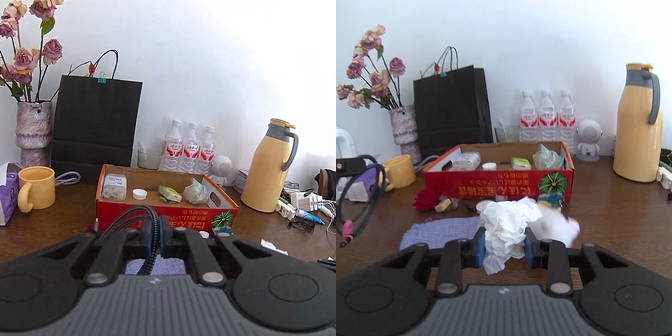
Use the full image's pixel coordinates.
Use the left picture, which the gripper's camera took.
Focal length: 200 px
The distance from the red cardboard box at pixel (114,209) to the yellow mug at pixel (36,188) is 19 cm.
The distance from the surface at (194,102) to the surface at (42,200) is 58 cm.
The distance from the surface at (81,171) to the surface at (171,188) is 29 cm.
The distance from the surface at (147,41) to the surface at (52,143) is 47 cm.
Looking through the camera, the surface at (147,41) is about 59 cm away.
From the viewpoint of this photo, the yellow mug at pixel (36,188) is 37 cm away.
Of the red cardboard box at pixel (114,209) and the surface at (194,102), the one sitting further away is the surface at (194,102).
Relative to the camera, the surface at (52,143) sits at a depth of 53 cm.
